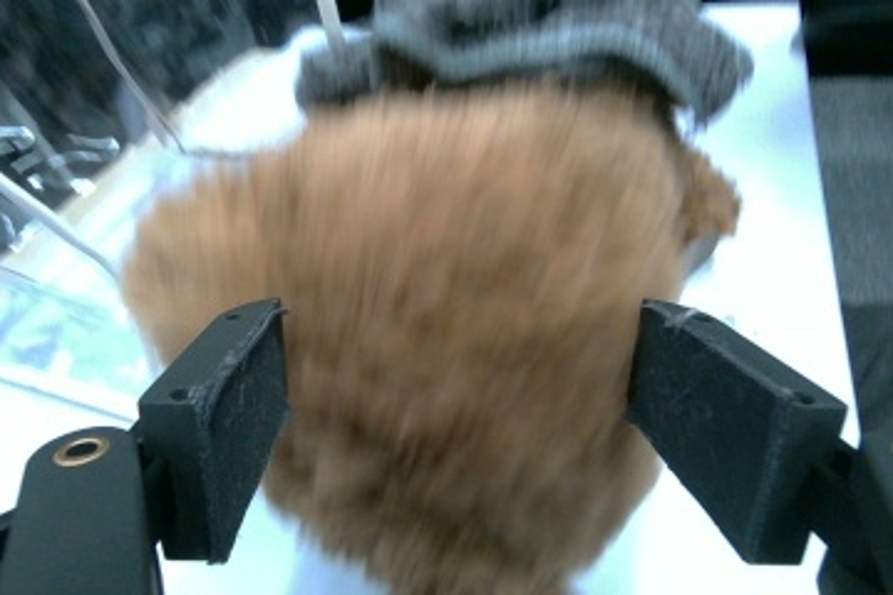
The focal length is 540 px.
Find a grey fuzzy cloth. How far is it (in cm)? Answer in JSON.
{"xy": [442, 43], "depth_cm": 18.2}
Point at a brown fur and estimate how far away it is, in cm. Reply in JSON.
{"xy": [465, 229], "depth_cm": 11.4}
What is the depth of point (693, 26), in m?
0.200
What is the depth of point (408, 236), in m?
0.115
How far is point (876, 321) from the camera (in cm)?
36.9
